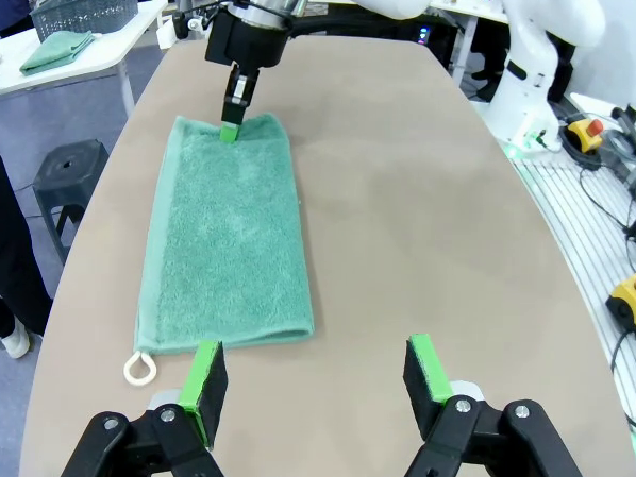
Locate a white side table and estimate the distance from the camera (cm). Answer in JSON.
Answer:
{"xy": [91, 54], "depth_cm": 78.5}

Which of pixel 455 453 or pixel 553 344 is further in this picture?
pixel 553 344

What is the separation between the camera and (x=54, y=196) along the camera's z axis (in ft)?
3.773

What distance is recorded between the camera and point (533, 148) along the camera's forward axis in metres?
0.774

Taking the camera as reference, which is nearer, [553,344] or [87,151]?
[553,344]

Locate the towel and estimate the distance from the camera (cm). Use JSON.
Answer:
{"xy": [231, 240], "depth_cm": 40.4}

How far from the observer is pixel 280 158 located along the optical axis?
48.4cm

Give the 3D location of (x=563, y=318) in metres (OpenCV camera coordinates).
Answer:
(0.275, 0.087, 0.365)

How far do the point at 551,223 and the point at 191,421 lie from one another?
759 mm

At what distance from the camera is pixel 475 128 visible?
59.8cm

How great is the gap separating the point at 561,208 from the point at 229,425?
2.436ft

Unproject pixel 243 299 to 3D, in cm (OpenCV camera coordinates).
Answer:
(-7.2, 5.8, 36.1)

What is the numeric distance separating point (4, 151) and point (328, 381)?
9.069ft

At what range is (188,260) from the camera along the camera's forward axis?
1.263 feet

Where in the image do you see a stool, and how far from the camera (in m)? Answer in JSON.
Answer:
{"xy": [76, 172], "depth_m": 1.172}

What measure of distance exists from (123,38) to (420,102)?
2.605ft

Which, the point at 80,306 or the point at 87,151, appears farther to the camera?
the point at 87,151

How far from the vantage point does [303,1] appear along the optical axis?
1.225 ft

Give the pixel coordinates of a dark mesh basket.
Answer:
[83,6]

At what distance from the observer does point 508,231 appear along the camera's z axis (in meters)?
0.446

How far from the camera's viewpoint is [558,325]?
1.179 ft
